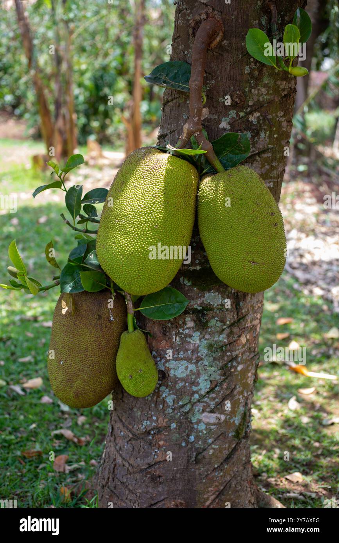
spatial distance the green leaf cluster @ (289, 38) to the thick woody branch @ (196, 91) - 0.3 m.
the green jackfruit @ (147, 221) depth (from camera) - 1.7 m.
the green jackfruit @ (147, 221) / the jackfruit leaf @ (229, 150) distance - 0.3 m.
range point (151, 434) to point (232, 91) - 1.0 m.
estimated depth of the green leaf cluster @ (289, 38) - 1.8 m.
